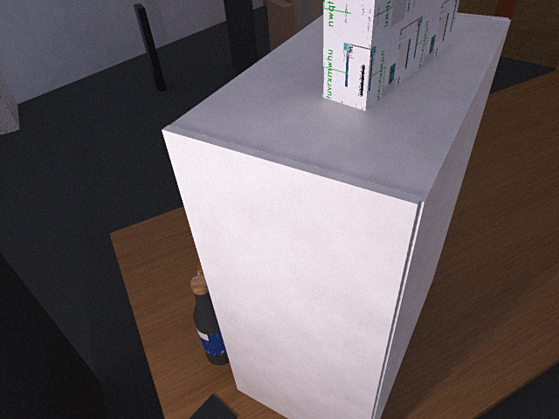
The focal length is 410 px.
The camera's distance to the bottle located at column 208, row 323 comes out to 29 inches.
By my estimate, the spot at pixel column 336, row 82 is 16 inches from the camera.
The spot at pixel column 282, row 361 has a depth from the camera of 24 inches.
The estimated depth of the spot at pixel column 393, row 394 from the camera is 30 inches.
